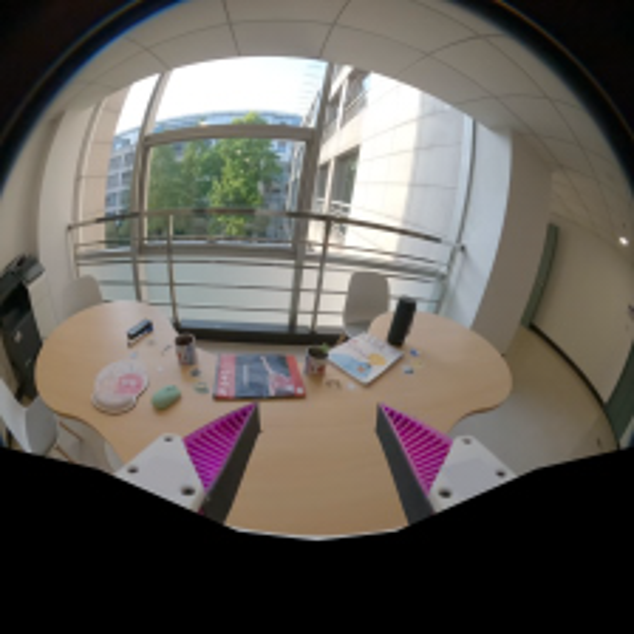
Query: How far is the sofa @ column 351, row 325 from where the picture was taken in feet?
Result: not in view
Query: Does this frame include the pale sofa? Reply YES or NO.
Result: NO
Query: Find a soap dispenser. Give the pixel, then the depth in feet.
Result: soap dispenser not visible
Query: What's the range from the camera to the round wooden table @ column 312, row 468 in feet?
Result: 1.7 feet
Query: What distance separates the metal railing @ column 256, row 261 from the camera in feet?
Result: 6.5 feet
